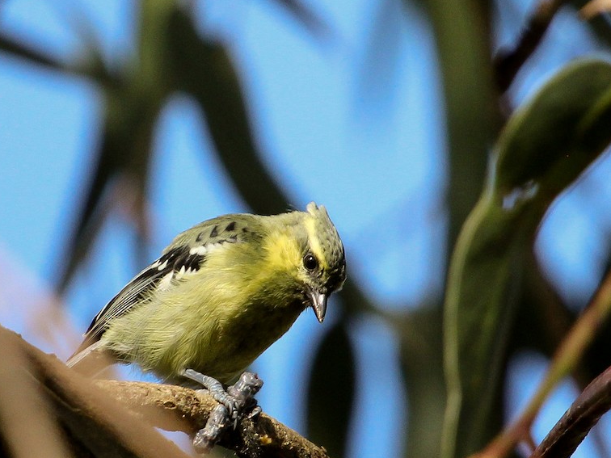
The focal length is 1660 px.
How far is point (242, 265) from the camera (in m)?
0.531
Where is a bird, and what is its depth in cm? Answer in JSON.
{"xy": [220, 301], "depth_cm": 51.8}
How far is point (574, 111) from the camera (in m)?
0.263
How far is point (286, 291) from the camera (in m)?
0.523
